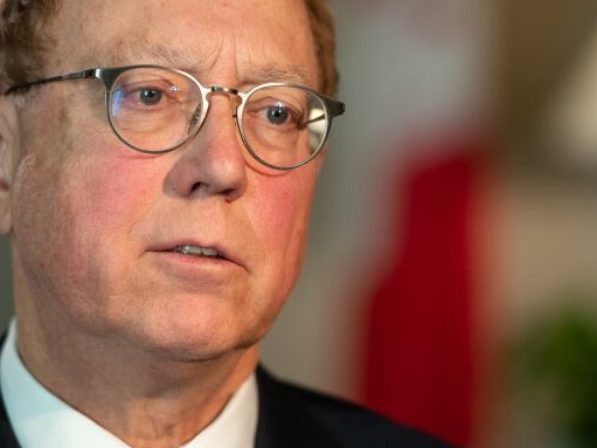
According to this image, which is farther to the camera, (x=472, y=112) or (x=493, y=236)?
(x=493, y=236)

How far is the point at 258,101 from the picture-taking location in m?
1.61

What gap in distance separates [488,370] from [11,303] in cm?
175

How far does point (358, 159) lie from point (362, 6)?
576 millimetres

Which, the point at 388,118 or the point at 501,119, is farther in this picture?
the point at 501,119

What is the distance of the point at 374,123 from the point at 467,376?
0.98 metres

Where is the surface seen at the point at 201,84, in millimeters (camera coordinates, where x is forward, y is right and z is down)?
(1554, -132, -190)

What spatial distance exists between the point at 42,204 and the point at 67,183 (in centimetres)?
6

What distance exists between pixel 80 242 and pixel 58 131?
6.8 inches

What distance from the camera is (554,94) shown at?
6.58 m

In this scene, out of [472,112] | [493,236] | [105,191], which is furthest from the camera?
[493,236]

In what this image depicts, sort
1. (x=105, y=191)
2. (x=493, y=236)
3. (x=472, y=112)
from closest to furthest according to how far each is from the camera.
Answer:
(x=105, y=191), (x=472, y=112), (x=493, y=236)

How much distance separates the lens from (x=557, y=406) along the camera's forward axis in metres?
4.29

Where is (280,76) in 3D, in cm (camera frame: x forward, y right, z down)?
(165, -3, -21)

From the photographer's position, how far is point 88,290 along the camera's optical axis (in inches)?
59.8

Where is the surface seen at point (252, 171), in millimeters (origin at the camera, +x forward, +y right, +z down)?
(1577, -63, -73)

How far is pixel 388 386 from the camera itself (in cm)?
412

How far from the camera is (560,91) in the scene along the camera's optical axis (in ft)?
21.6

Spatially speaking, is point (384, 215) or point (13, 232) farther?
point (384, 215)

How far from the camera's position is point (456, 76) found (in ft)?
13.4

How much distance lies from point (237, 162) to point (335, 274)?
2.87 m

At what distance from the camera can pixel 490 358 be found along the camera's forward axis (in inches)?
170

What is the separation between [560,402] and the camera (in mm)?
4279
